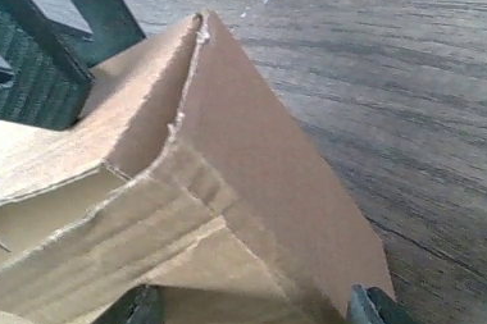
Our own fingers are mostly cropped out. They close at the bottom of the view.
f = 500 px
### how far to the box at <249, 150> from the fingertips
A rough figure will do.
3cm

